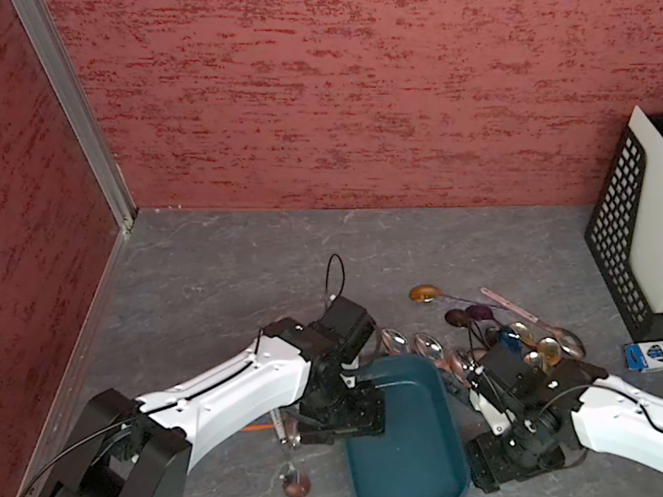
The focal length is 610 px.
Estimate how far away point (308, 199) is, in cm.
125.0
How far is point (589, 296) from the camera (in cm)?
111.2
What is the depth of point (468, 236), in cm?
120.0
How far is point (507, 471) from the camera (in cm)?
75.2
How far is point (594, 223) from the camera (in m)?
1.155
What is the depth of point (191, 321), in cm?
107.2
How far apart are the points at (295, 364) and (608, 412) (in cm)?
30.4
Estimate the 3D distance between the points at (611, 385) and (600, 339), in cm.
46.7
